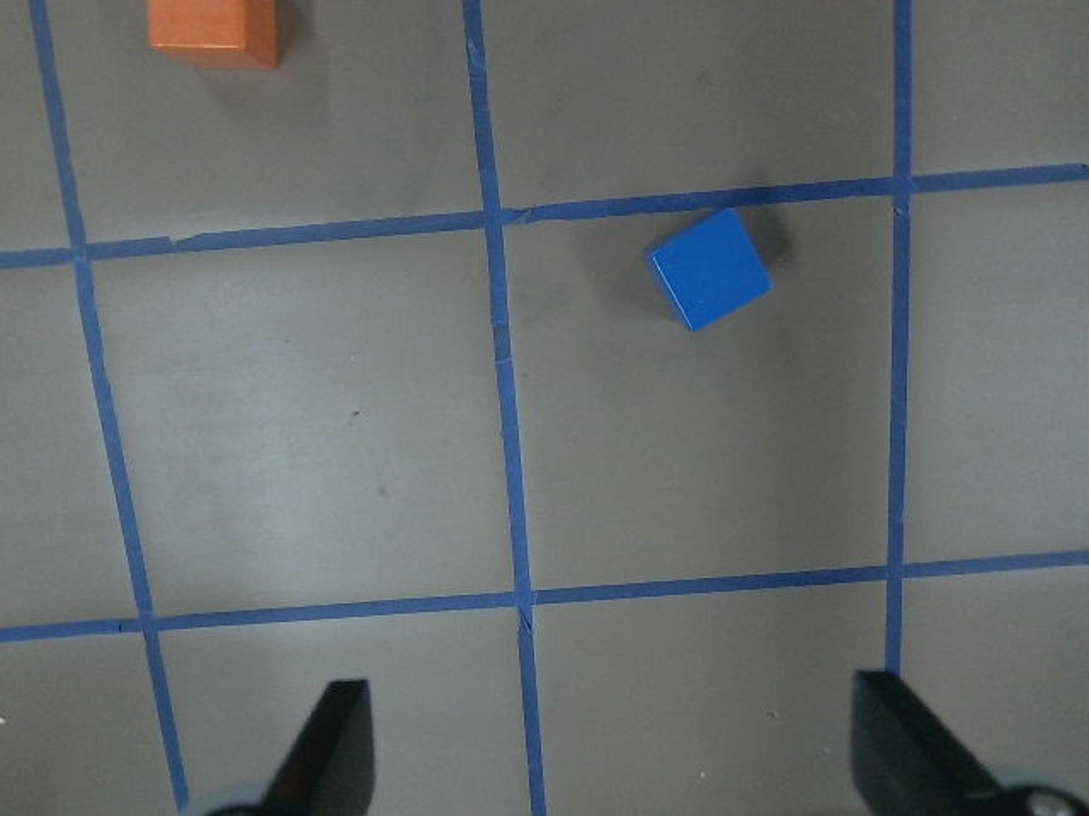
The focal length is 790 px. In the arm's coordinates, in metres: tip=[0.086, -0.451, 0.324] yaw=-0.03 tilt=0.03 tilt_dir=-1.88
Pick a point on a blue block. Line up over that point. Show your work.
Blue block: at (708, 267)
Spot straight below the gripper: (573, 427)
Error right in the image ≈ 0.072 m
Error up in the image ≈ 0.093 m
Image right, in the arm's axes = (cos(yaw), sin(yaw)) = (cos(-0.03), sin(-0.03)) = (1.000, -0.030)
Image up, in the arm's axes = (-sin(yaw), cos(yaw)) = (0.030, 1.000)
Move = error right · image right + error up · image up = 0.072 · (1.000, -0.030) + 0.093 · (0.030, 1.000) = (0.075, 0.091) m
Goal = tip + move = (0.086, -0.451) + (0.075, 0.091) = (0.161, -0.360) m
Length of the move = √(0.075² + 0.091²) = 0.118 m
Lined up to begin with (within 0.02 m)? 0.118 ≥ 0.02, so no
